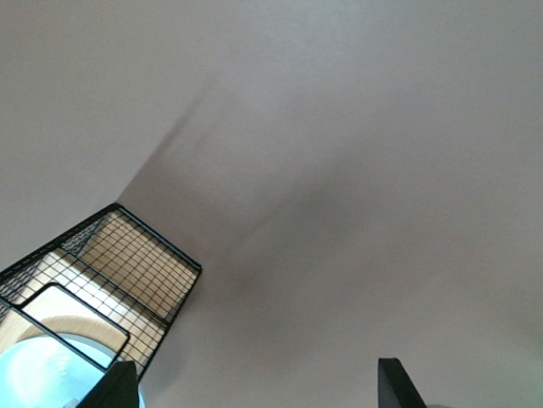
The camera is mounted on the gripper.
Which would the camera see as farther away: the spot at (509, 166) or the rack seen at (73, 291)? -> The spot at (509, 166) is deeper.
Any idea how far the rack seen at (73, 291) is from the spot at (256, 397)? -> Just about 377mm.
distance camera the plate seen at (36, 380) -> Approximately 477mm.
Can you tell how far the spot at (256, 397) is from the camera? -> Looks like 666mm.
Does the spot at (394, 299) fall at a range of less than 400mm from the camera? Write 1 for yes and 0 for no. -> 0
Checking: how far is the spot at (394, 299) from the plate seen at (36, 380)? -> Best guess: 476mm.
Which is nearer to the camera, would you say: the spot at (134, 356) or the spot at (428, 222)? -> The spot at (134, 356) is closer to the camera.
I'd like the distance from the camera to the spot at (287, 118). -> I'd say 526mm.
